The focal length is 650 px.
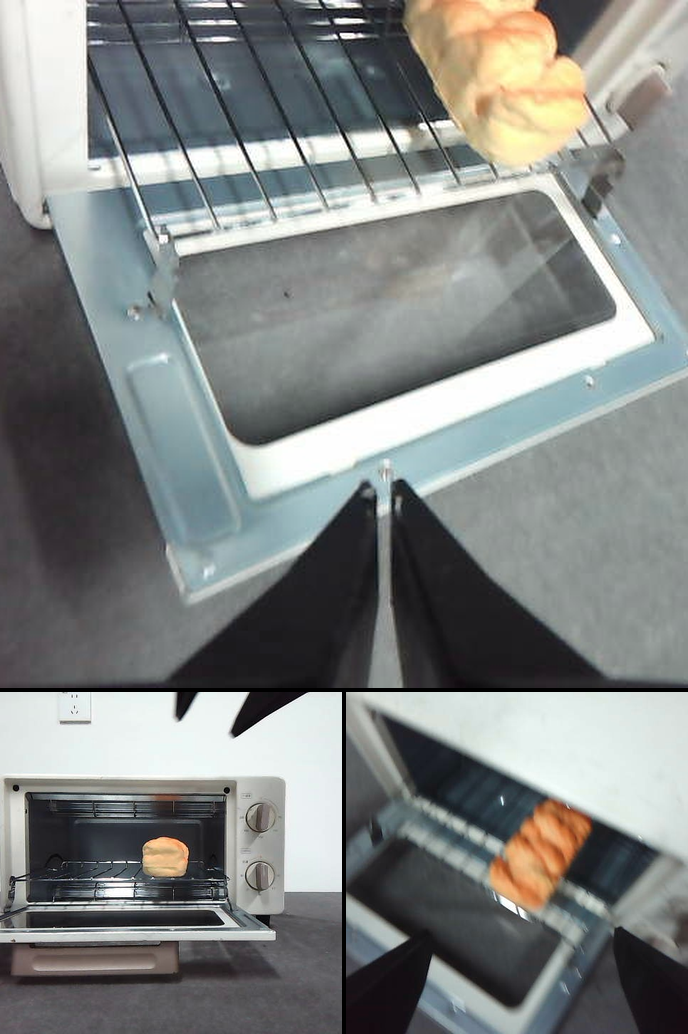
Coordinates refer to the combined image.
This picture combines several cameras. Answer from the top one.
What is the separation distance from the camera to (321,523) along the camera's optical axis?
0.794ft

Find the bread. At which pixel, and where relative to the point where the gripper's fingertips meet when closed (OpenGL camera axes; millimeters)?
[502,72], offset (60, 145, -148)

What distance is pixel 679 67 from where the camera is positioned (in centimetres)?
37.5

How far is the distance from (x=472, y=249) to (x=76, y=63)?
235mm

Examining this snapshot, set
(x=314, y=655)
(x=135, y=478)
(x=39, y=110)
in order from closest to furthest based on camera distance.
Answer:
(x=314, y=655) < (x=39, y=110) < (x=135, y=478)

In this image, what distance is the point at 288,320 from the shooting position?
1.059ft

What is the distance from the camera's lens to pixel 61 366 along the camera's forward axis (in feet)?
0.912

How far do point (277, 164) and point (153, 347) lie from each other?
4.60 inches

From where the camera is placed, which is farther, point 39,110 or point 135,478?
point 135,478

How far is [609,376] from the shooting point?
1.050 feet

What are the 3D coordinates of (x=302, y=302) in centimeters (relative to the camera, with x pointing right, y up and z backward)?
(-2.1, 2.1, -33.0)

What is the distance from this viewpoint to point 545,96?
10.95 inches

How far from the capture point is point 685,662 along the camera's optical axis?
31.2cm

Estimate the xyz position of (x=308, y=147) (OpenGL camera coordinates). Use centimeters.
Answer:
(-1.7, 9.6, -32.0)

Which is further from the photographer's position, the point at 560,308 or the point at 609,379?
the point at 560,308

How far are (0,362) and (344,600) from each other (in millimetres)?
237

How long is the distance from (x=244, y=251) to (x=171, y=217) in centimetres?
5.3

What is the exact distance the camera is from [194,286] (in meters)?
0.315
